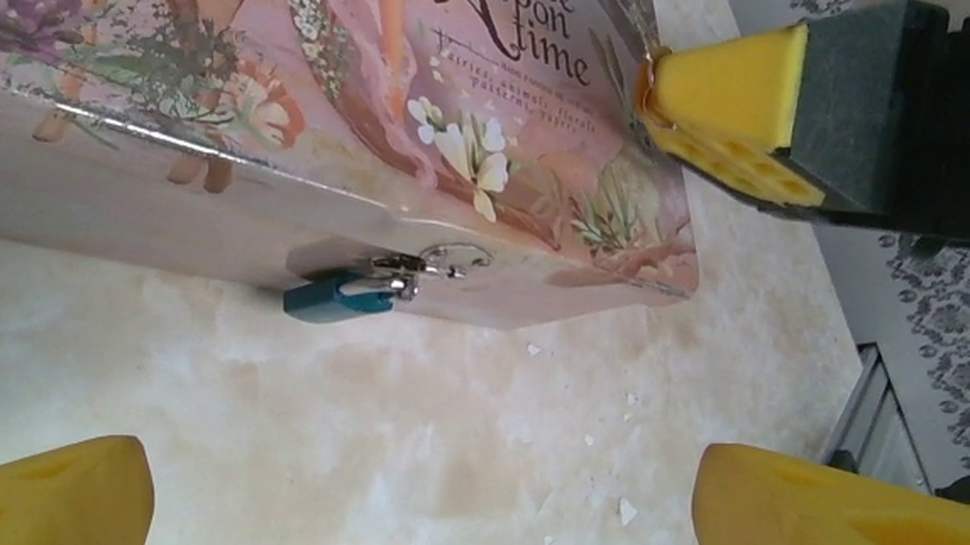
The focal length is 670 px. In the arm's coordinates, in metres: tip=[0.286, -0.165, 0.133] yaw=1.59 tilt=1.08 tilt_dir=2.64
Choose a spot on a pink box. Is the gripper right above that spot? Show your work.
Pink box: pixel (271, 53)
Spot straight below the gripper: (112, 494)
Offset right in the picture ≈ -0.014 m (as if seen from straight overhead; perspective puts the point's pixel right of the landing spot)
Offset up in the picture ≈ 0.084 m
Picture right, in the arm's axes = (cos(yaw), sin(yaw)) = (cos(1.59), sin(1.59)) = (-0.019, 1.000)
Picture up, in the arm's axes = (-sin(yaw), cos(yaw)) = (-1.000, -0.019)
Move = offset right × picture right + offset up × picture up = -0.014 × (-0.019, 1.000) + 0.084 × (-1.000, -0.019) = (-0.084, -0.016) m
Goal = tip + move = (0.286, -0.165) + (-0.084, -0.016) = (0.202, -0.181) m
Length of the move = √((-0.084)² + (-0.016)²) = 0.086 m
Lined up (within 0.02 m)? 0.086 ≥ 0.02, so no
